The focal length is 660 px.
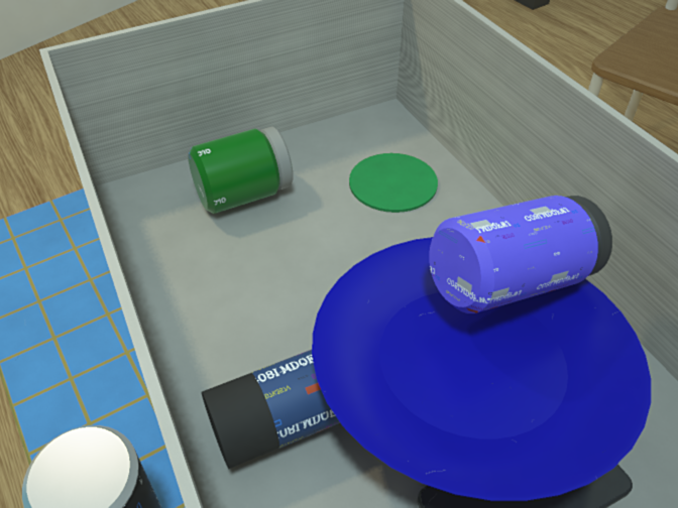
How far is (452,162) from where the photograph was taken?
75.0cm

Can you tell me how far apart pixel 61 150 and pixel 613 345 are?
82.12 inches

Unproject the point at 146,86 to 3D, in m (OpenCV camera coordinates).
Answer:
(-0.200, -0.175, 0.672)

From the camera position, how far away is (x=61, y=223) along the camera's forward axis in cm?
68.5

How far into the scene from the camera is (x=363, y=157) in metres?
0.76

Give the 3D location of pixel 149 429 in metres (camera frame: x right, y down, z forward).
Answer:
(-0.152, 0.142, 0.519)

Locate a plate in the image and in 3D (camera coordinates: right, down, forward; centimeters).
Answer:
(479,380), at (10.0, 9.0, 47.5)

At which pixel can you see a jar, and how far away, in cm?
(519, 251), 44.8 cm

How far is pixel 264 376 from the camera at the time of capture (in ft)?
1.59

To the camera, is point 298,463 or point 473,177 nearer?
point 298,463

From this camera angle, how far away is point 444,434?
44.1cm

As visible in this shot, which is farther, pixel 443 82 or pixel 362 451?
pixel 443 82

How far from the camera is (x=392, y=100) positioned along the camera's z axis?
838 mm

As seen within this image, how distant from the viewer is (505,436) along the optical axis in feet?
1.45

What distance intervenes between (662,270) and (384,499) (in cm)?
27.8

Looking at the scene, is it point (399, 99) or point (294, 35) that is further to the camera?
point (399, 99)

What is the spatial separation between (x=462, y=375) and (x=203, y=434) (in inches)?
8.13

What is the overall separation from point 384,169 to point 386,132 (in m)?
0.08

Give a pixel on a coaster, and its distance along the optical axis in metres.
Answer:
(392, 182), 0.720 metres

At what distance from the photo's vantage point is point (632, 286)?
567 millimetres
